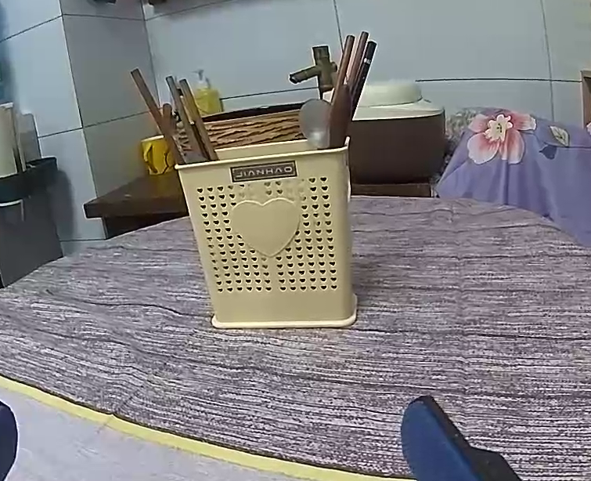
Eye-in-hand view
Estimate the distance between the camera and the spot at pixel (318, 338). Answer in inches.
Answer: 16.0 inches
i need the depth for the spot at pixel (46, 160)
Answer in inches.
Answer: 43.4 inches
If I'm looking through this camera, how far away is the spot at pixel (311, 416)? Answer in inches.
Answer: 12.2 inches
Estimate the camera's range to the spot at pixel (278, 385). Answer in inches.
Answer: 13.7 inches
